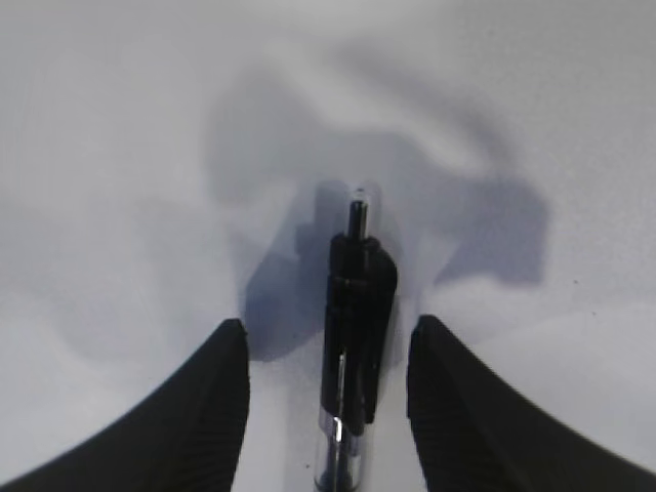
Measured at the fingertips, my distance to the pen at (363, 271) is 0.8 inches.
